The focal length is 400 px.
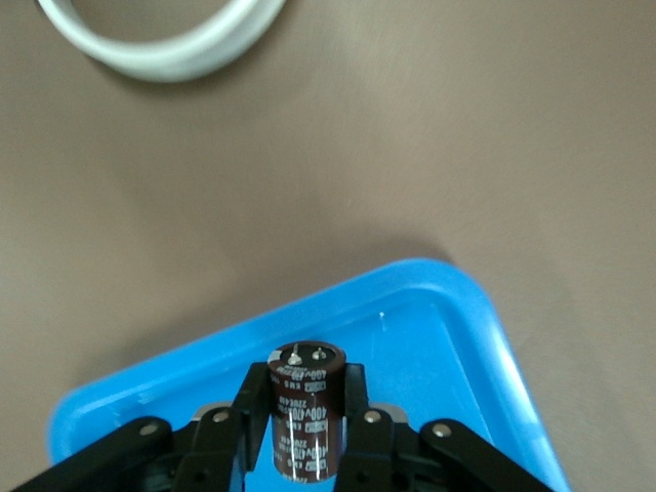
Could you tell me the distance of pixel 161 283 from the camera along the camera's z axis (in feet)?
0.81

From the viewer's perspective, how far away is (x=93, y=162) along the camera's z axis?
0.817 feet

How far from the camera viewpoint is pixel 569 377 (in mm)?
205

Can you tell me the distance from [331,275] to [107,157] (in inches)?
6.28

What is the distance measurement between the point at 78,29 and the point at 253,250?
0.514ft

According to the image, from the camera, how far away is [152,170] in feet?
0.79

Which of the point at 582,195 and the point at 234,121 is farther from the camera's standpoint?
the point at 234,121

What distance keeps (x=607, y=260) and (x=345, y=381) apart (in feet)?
0.49

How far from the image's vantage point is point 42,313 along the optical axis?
26.3cm

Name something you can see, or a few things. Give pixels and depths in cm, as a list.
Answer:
- dark capacitor [305, 410]: 14.0 cm

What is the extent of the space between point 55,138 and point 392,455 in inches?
10.87

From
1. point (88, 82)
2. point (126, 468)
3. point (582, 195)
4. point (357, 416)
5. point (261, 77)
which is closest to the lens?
point (126, 468)

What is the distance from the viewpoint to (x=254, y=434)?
0.427ft

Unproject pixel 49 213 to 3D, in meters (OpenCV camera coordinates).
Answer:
(-0.184, -0.024, 0.257)

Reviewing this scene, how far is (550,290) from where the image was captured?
204mm

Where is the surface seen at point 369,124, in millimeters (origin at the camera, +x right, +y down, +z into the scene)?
(21, -68, 216)

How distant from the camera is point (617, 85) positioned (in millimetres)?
193

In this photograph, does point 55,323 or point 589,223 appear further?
point 55,323
